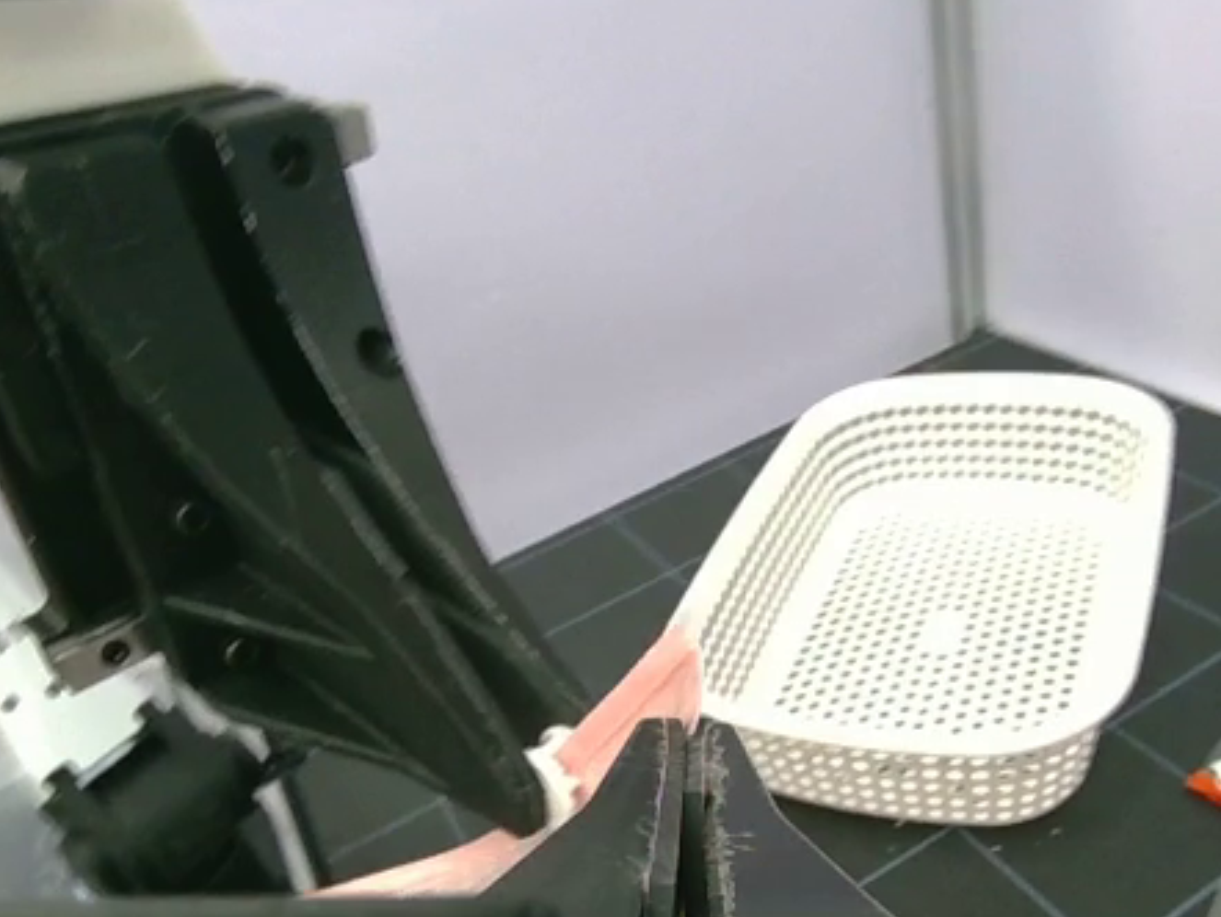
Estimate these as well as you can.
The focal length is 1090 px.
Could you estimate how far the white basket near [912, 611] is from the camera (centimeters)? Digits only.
68.5
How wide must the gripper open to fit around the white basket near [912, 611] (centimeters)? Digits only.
24.3
